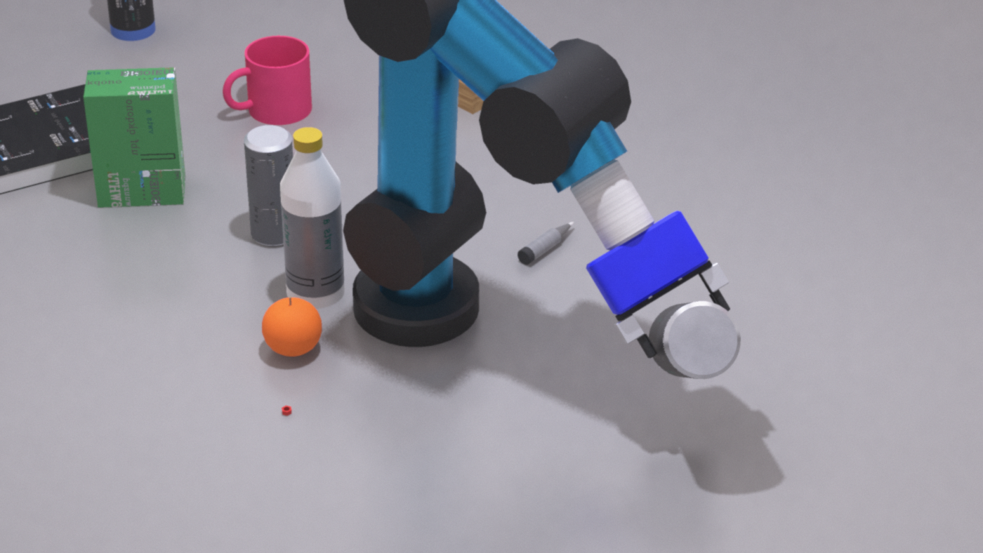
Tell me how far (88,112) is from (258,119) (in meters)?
0.28

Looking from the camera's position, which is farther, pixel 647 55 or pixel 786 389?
pixel 647 55

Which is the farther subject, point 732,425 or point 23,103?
point 23,103

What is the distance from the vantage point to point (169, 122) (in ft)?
7.29

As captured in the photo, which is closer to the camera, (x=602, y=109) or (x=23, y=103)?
(x=602, y=109)

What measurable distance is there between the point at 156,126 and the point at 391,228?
37.3cm

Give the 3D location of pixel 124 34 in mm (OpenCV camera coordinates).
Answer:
(-484, -320, 2587)

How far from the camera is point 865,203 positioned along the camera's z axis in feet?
7.58

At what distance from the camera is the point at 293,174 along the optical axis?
80.69 inches

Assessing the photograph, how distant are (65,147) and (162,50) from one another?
28.6 cm

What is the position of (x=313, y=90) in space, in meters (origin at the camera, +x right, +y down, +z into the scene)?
(-0.227, -0.237, 2.499)

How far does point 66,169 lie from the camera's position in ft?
7.64

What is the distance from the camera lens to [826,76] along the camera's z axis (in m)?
2.54

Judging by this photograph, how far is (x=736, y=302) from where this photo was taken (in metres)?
2.15

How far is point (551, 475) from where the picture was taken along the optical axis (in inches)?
75.75

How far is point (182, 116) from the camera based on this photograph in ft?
8.02

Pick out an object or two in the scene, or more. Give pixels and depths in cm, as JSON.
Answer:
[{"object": "bottle", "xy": [312, 224], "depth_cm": 206.7}, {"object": "box", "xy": [135, 137], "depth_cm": 222.9}]

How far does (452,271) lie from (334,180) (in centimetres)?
15.9
